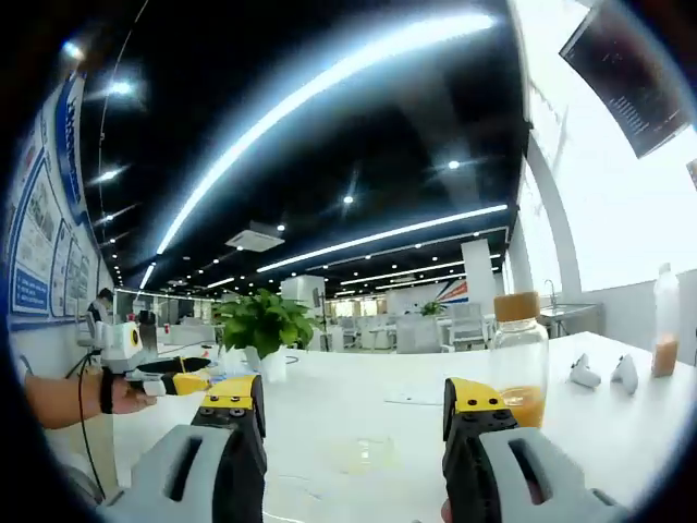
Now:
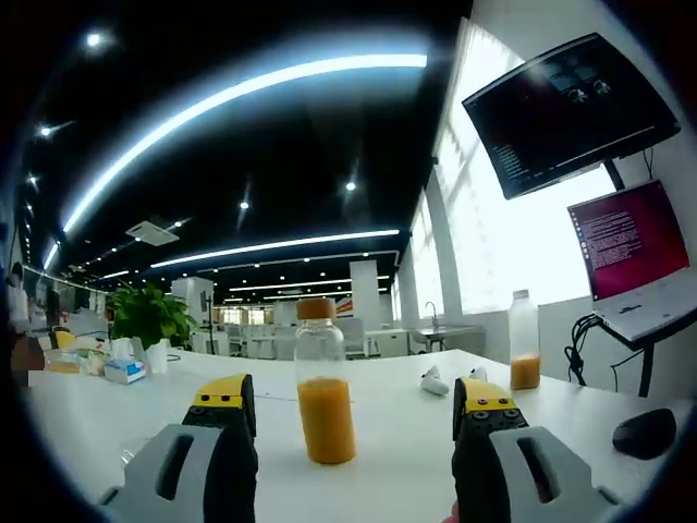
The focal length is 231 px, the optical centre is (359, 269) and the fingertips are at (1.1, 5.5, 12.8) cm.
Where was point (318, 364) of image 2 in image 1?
[526, 369]
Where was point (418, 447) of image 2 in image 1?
[584, 451]
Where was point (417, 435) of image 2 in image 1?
[578, 435]
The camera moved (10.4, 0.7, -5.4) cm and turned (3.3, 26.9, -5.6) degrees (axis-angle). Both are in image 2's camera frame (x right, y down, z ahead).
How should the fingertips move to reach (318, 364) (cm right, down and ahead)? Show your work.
In image 1: (526, 369)
Lens distortion: too large to triangulate
Estimated depth ≈ 25.3 cm
Right of the camera ≈ -4.8 cm
Down from the camera ≈ 11.2 cm
From the fingertips = (right, down, depth) - fingertips = (-4.8, 11.2, 25.3) - (1.1, 5.5, 12.8) = (-5.9, 5.7, 12.5) cm
Between the fingers? no
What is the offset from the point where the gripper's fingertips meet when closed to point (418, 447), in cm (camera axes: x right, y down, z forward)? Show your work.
In image 1: (584, 451)
Lens distortion: too large to triangulate
Estimated depth ≈ 24.2 cm
Right of the camera ≈ 8.2 cm
Down from the camera ≈ 24.6 cm
From the fingertips = (right, down, depth) - fingertips = (8.2, 24.6, 24.2) - (1.1, 5.5, 12.8) = (7.1, 19.1, 11.4) cm
Between the fingers? no
